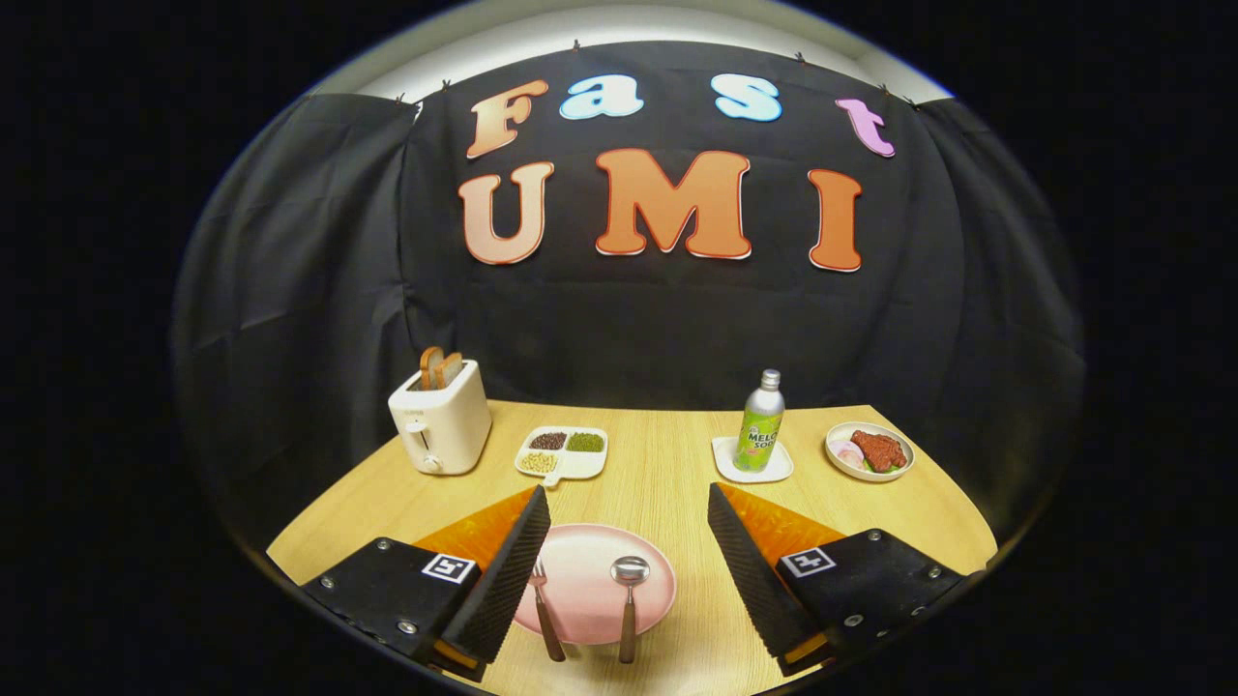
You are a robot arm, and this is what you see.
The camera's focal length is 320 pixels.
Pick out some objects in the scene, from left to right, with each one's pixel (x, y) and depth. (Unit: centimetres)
- bread slice: [431, 357], 48.8 cm
- white toaster: [446, 430], 42.0 cm
- bread slice: [450, 366], 49.2 cm
- orange letter: [482, 242], 71.4 cm
- white divided tray: [570, 465], 48.8 cm
- spoon: [629, 571], 27.8 cm
- orange letter: [710, 188], 58.3 cm
- green bottle: [764, 408], 42.1 cm
- orange letter: [835, 248], 58.3 cm
- red meat piece: [883, 452], 40.2 cm

